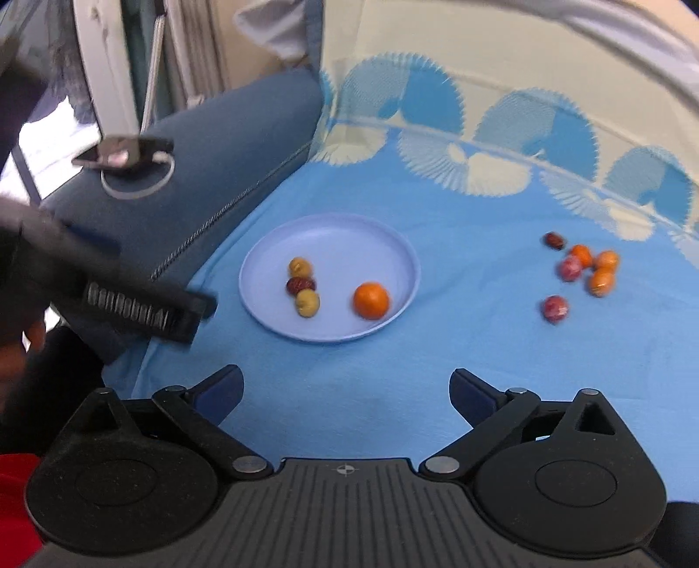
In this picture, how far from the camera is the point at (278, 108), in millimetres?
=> 495mm
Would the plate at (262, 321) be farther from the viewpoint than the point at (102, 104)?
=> no
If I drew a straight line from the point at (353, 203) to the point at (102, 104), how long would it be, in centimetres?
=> 96.7cm
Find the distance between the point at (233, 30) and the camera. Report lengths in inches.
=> 29.8in
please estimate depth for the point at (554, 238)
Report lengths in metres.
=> 0.403m
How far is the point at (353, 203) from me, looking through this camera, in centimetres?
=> 49.4cm
